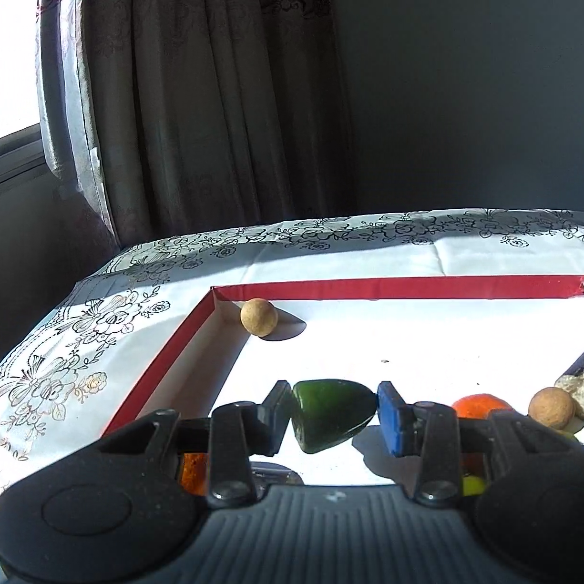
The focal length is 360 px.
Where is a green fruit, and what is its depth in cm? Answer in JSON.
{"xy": [335, 409], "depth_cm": 13.2}
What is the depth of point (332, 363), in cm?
23.7
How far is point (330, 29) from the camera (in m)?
0.921
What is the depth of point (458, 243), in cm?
38.3
